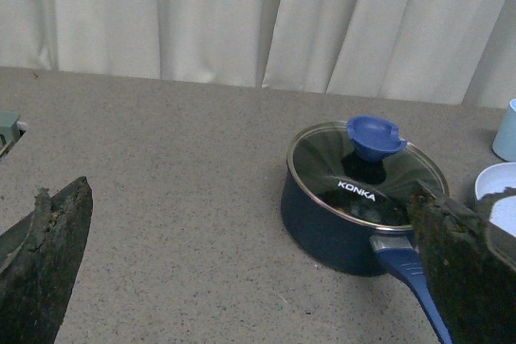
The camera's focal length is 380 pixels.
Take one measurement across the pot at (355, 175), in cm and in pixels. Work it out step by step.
Actual size ≈ 15.9 cm
Edges: (350, 273), (427, 156)
Size in the image = sqrt((427 - 350)^2 + (273 - 156)^2) = 140 px
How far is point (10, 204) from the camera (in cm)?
45.5
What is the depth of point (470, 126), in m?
0.66
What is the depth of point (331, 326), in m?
0.35
